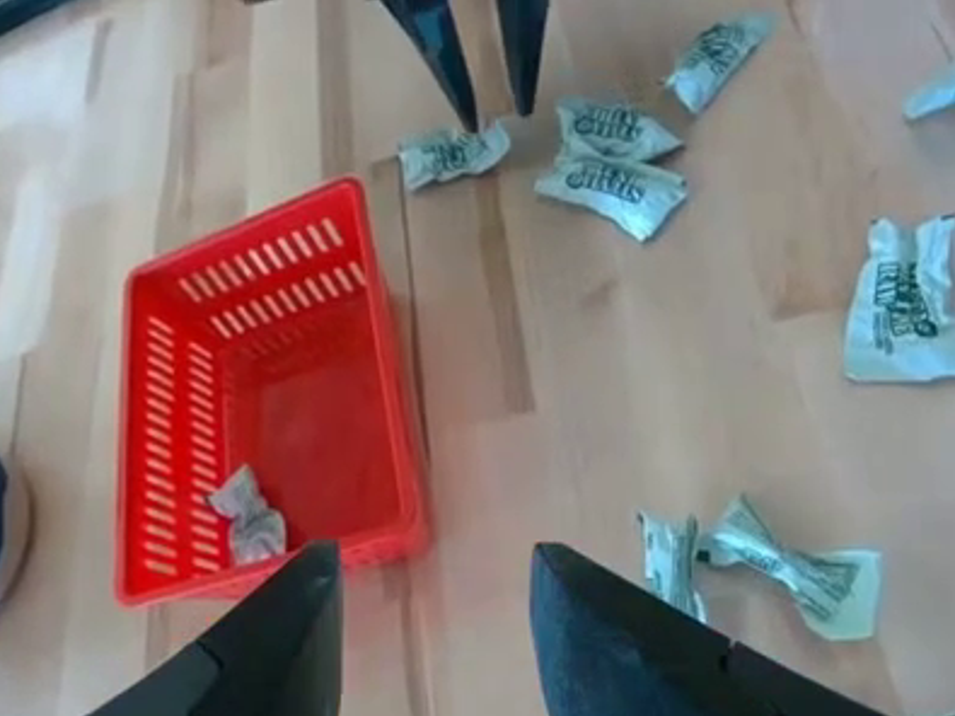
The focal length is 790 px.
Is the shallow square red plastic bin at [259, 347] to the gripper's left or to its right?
Going by the photo, left.
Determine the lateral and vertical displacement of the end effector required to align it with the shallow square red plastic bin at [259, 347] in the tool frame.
Move 6.1 centimeters left and 2.8 centimeters down.
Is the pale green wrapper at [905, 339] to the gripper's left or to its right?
Going by the photo, right.
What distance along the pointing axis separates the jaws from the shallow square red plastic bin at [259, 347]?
Around 25.9 centimeters to go.
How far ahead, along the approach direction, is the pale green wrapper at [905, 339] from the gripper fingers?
15.0 centimeters ahead.
